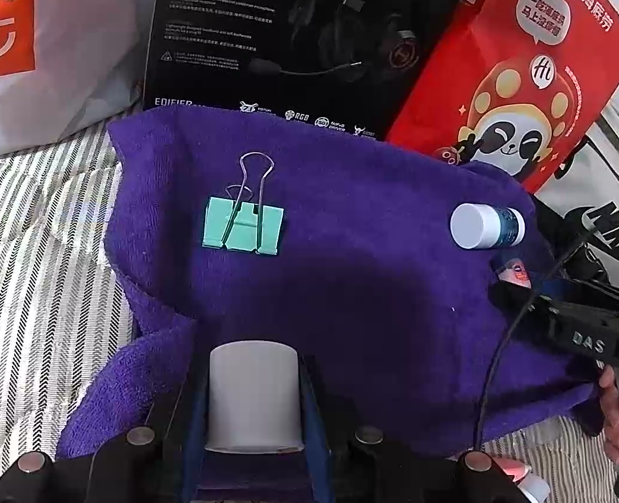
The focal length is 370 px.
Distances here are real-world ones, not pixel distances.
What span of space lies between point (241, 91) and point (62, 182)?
0.144 m

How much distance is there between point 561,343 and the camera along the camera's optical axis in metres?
0.177

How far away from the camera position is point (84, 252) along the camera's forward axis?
169 millimetres

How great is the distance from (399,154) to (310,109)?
0.258ft

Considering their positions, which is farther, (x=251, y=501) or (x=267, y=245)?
(x=267, y=245)

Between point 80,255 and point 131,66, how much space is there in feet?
0.494

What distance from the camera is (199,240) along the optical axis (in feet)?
0.632

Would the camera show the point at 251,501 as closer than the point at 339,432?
No

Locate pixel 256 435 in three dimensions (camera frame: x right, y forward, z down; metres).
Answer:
(-0.013, 0.088, 0.049)

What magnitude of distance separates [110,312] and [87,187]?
9.1cm

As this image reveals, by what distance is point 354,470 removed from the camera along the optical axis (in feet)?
0.236

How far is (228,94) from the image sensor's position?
9.91 inches

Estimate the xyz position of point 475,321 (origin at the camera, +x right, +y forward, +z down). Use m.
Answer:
(0.120, 0.239, 0.048)

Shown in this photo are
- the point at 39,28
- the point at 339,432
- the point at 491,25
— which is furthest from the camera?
the point at 491,25

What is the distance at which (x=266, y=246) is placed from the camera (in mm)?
200

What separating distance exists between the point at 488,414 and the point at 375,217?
15.7cm

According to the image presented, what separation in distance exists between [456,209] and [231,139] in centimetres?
18.4

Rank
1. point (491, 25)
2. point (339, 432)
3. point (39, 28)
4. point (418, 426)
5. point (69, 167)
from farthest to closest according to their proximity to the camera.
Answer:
point (491, 25) > point (69, 167) > point (418, 426) > point (39, 28) > point (339, 432)

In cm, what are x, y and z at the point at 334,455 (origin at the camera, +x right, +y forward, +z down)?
(0.7, 7.3, 4.5)

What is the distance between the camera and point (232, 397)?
0.305 ft

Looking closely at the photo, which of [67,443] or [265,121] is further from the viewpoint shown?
[265,121]

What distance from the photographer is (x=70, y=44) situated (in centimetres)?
14.7

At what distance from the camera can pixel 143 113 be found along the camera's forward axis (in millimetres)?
195
